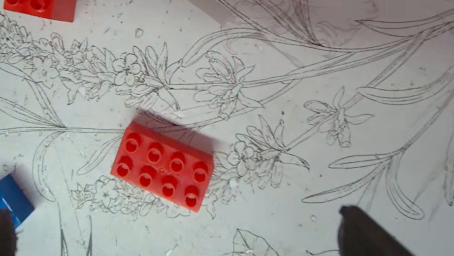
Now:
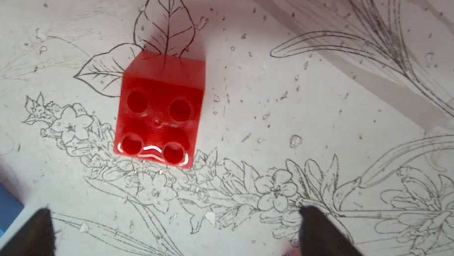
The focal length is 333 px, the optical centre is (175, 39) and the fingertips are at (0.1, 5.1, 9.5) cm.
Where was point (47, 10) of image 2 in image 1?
out of view
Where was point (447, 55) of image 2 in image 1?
out of view
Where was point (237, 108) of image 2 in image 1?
[100, 9]
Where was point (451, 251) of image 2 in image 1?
[245, 114]
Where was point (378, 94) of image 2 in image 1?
[190, 0]
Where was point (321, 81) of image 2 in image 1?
out of view
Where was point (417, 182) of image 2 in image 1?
[219, 62]
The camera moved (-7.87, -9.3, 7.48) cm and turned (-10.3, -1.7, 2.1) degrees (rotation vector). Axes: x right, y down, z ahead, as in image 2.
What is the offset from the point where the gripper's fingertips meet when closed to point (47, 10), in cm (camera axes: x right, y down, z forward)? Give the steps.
In image 1: out of view, so can't triangulate
Depth ~ 16.4 cm
Right of the camera = (x - centre x) * depth / focal length = (47 - 175) * 16.4 / 333 = -6.3 cm
Down from the camera = (y - centre y) * depth / focal length = (10 - 39) * 16.4 / 333 = -1.4 cm
Offset = (right, down, depth) - fingertips = (-6.3, -1.4, 16.4) - (0.1, 5.1, 9.5) = (-6.4, -6.5, 6.9) cm
Between the fingers? no
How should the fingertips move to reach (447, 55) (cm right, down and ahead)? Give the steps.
In image 1: out of view, so can't triangulate
Depth ~ 15.1 cm
Right of the camera = (x - centre x) * depth / focal length = (447 - 175) * 15.1 / 333 = 12.3 cm
Down from the camera = (y - centre y) * depth / focal length = (55 - 39) * 15.1 / 333 = 0.7 cm
Offset = (right, down, depth) - fingertips = (12.3, 0.7, 15.1) - (0.1, 5.1, 9.5) = (12.2, -4.4, 5.6) cm
Between the fingers? no
